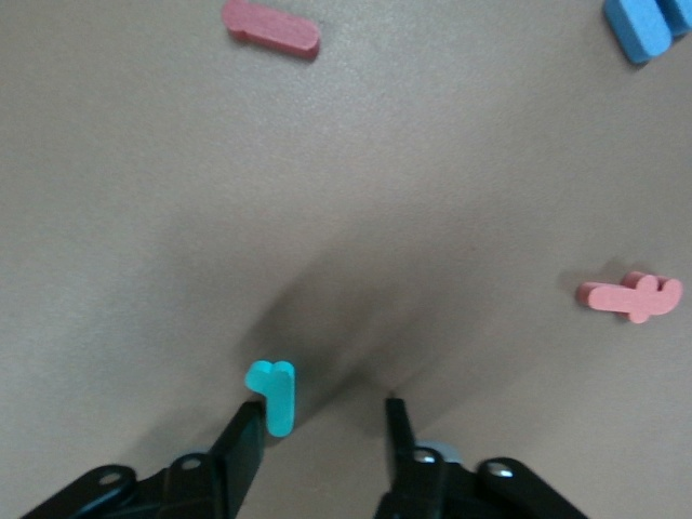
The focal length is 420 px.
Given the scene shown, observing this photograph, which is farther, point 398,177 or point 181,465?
point 398,177

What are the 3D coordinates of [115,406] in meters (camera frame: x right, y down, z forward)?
(-0.083, 0.050, 0.148)

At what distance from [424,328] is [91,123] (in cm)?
12.7

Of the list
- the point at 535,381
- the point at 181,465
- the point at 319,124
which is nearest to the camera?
the point at 181,465

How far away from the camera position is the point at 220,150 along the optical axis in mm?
133

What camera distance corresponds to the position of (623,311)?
0.146 meters

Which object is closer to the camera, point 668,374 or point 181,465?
point 181,465

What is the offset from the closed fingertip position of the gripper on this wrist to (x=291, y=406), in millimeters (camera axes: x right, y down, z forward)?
(-10, -13, -19)

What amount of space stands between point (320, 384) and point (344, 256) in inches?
1.87

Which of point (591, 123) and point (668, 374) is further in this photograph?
point (668, 374)

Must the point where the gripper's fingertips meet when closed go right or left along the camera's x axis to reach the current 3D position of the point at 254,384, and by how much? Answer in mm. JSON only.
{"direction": "left", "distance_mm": 22}

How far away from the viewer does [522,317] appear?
151 millimetres

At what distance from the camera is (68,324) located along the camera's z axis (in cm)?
14.1

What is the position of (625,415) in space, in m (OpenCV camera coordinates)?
(0.108, 0.059, 0.162)

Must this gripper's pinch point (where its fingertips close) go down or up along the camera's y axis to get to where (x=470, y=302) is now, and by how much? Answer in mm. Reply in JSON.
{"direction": "up", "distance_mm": 49}

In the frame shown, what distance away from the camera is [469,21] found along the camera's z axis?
0.130 m

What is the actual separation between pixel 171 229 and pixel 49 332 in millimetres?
56

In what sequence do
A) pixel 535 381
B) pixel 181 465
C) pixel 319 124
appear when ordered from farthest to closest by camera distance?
pixel 535 381 → pixel 319 124 → pixel 181 465

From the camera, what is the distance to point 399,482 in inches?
3.97

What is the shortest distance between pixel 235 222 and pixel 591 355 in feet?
0.454

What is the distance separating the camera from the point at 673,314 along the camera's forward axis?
0.507 ft

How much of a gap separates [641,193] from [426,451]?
0.115 meters

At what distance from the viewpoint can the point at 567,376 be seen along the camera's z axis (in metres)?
0.157

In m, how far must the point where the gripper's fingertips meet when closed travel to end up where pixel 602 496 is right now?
0.118

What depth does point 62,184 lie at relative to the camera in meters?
0.132

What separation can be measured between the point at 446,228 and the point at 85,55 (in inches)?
4.91

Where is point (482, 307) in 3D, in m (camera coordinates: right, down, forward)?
(0.048, 0.015, 0.149)
